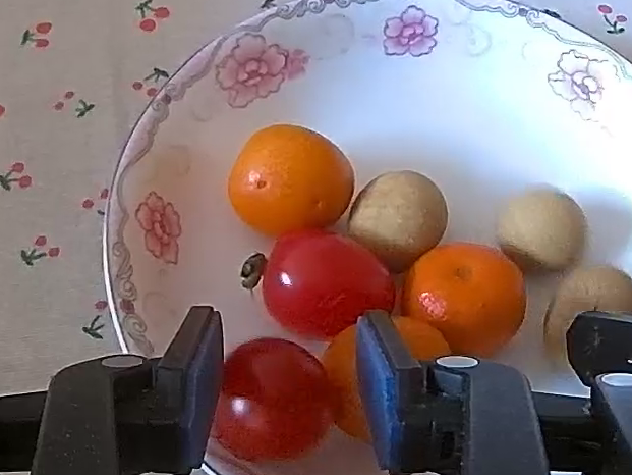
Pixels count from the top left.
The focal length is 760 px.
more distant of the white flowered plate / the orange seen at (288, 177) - the white flowered plate
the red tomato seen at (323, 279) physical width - 3.6 centimeters
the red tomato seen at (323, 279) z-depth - 19.6 centimeters
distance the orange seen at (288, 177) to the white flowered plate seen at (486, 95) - 8.8 centimeters
